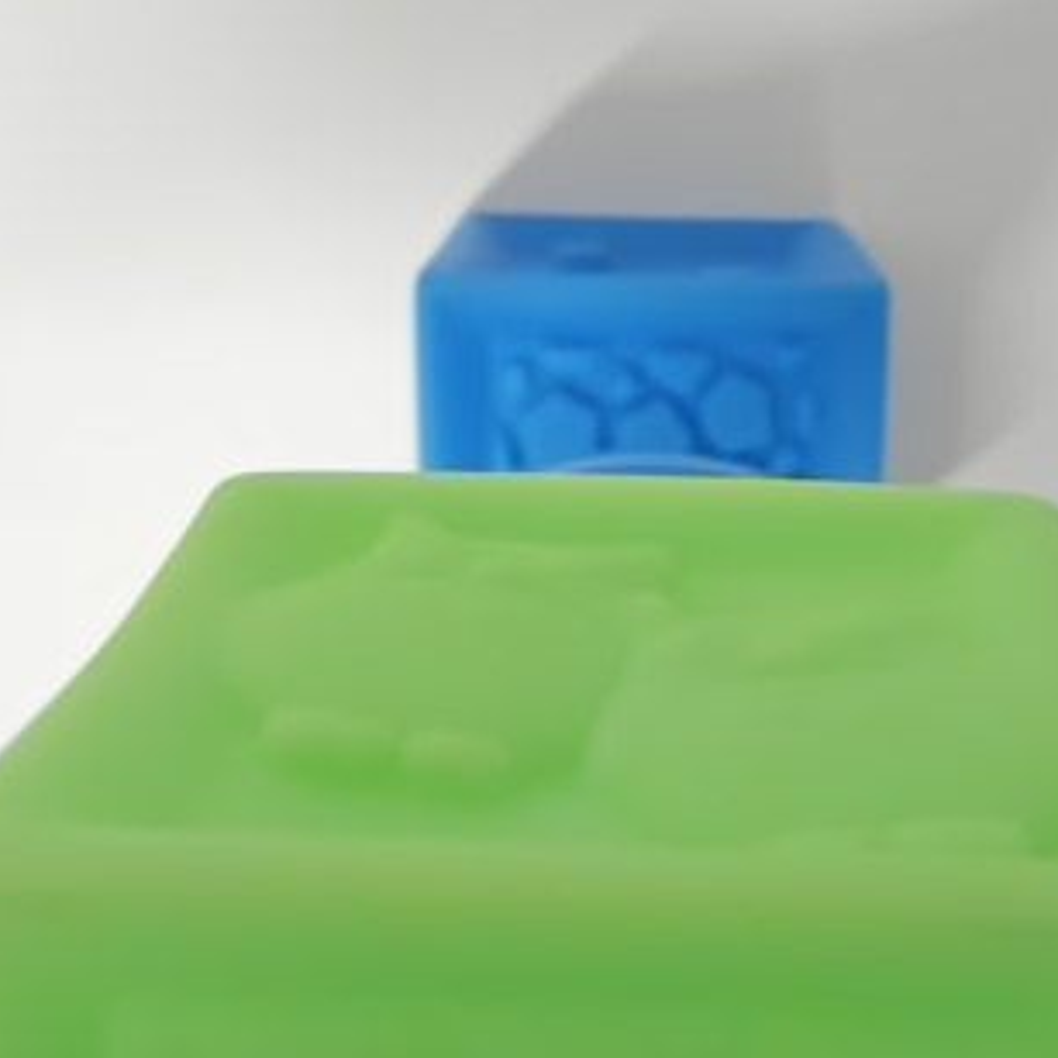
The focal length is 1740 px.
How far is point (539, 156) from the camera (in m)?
0.24
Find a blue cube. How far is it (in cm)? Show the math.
Location: (659, 356)
Edges: (418, 344), (886, 350)
Size in the image = √((886 − 418)² + (350 − 344)²) = 468 px
Real size ≈ 5.3 cm
Distance from the camera = focal length × real size / size in the image = 1740 × 5.3 / 468 = 19.7 cm
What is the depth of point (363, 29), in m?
0.24
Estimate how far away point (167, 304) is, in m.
0.25
